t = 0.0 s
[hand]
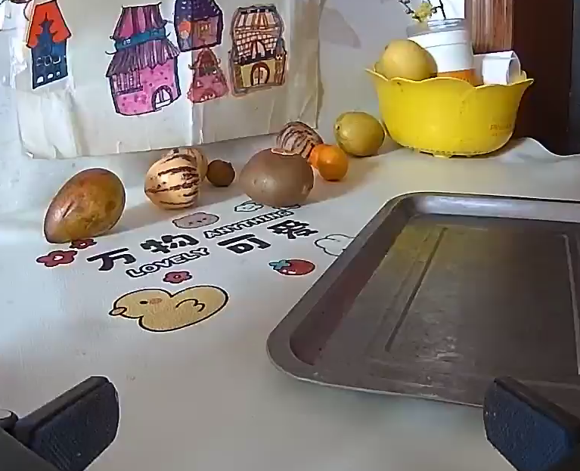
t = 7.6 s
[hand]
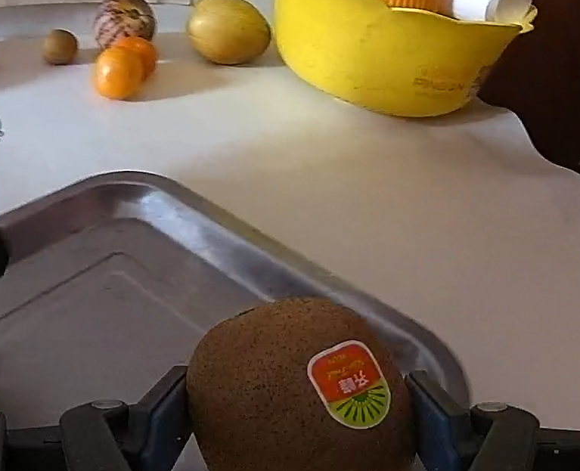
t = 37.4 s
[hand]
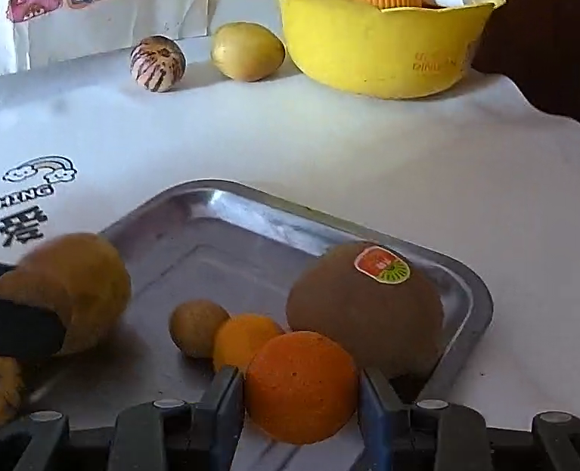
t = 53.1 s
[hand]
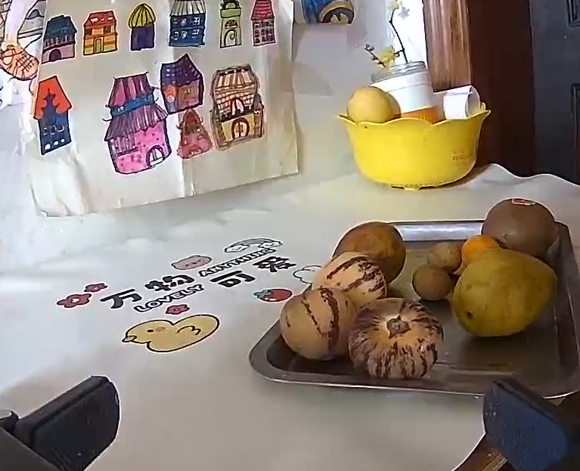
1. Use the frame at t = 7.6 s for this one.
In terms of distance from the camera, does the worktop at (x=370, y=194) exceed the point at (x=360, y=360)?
Yes.
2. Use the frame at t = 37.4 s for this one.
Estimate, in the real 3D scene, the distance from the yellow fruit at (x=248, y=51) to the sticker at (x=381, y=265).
I get 31.7 cm.
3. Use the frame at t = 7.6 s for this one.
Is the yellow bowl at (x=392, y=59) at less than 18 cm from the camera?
No.
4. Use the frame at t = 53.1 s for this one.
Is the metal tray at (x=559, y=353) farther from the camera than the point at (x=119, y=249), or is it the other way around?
The point at (x=119, y=249), I'd say.
